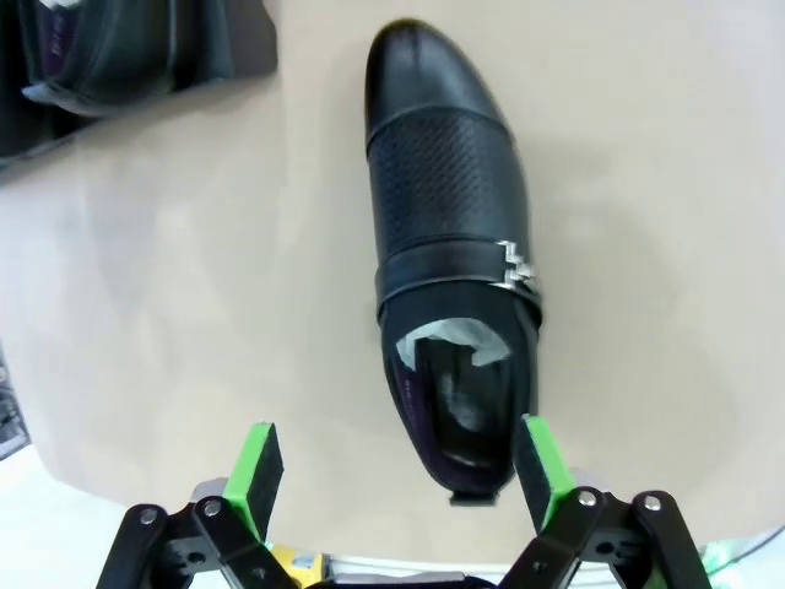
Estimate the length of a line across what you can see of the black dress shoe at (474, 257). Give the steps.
Real size ≈ 7.6 cm
Edges: (378, 270), (528, 250)
Size in pixels = √((528 − 378)² + (270 − 250)²) = 151 px
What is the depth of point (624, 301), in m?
0.263
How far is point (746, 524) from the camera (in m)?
0.271
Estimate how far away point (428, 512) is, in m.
0.332
